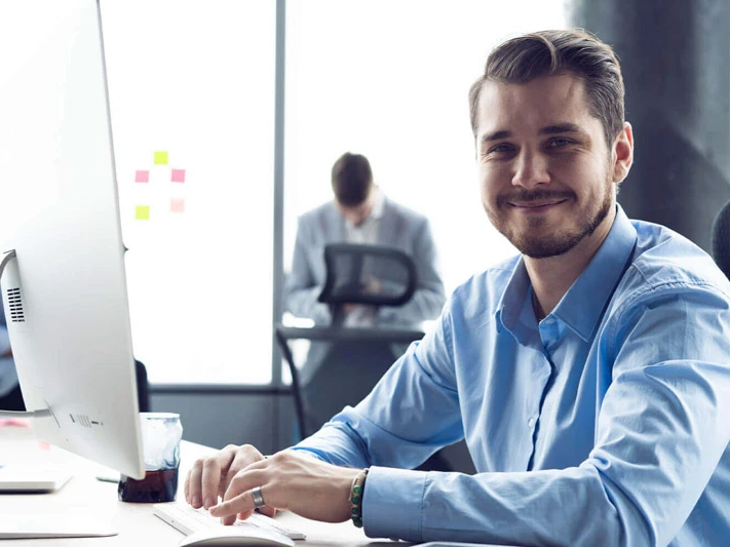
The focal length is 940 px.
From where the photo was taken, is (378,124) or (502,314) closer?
(502,314)

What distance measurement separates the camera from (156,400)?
15.1 feet

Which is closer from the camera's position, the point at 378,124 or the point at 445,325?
the point at 445,325

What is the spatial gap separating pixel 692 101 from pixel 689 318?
233cm

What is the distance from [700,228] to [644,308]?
2.22 meters

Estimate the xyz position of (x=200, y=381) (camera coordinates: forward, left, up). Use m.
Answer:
(4.64, 0.81, -0.53)

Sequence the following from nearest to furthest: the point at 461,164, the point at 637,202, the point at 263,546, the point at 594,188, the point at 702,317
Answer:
the point at 263,546, the point at 702,317, the point at 594,188, the point at 637,202, the point at 461,164

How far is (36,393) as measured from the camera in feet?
3.65

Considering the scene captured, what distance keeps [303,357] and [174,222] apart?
1.80 meters

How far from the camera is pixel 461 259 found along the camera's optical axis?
4543 millimetres

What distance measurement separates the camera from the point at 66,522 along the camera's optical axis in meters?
1.09

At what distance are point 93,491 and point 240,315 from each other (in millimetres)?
3296

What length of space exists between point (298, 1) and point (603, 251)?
12.2 ft

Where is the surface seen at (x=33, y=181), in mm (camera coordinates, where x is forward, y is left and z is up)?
(1022, 362, 101)

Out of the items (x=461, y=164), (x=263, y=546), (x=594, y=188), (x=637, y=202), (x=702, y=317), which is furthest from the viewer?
(x=461, y=164)

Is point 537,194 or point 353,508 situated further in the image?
point 537,194

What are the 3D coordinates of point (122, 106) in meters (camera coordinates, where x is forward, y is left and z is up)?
(4.57, 1.18, 0.82)

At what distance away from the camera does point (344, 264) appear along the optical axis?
10.5 ft

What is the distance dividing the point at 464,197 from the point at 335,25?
1.08 m

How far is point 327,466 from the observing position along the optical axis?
3.39 feet

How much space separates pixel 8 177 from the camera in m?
1.11

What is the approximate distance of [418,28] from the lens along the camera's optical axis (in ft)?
15.1

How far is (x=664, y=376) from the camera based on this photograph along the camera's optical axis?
1.00 meters
